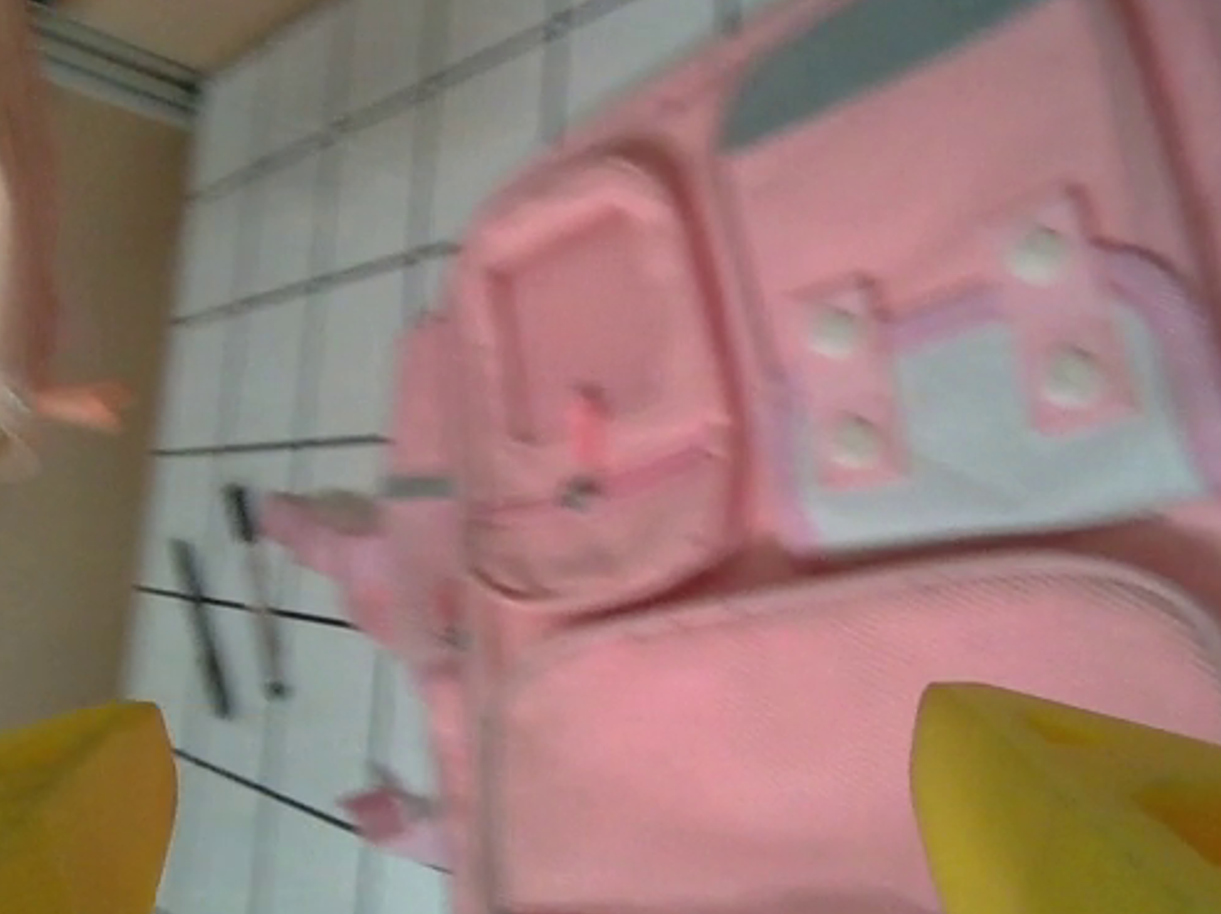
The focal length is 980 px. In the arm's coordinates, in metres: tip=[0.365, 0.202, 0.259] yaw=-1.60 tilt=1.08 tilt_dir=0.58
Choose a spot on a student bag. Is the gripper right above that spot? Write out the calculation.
Student bag: at (834, 720)
Where the gripper would land: (1126, 727)
Offset right in the picture ~ -0.067 m
Offset up in the picture ~ 0.002 m
Picture right, in the arm's axes = (cos(yaw), sin(yaw)) = (cos(-1.60), sin(-1.60)) = (-0.029, -1.000)
Picture up, in the arm's axes = (-sin(yaw), cos(yaw)) = (1.000, -0.029)
Move = offset right * picture right + offset up * picture up = -0.067 * (-0.029, -1.000) + 0.002 * (1.000, -0.029) = (0.004, 0.067) m
Goal = tip + move = (0.365, 0.202) + (0.004, 0.067) = (0.369, 0.269) m
Length of the move = sqrt(0.004**2 + 0.067**2) = 0.067 m
Lined up (within 0.02 m)? 0.067 >= 0.02, so no
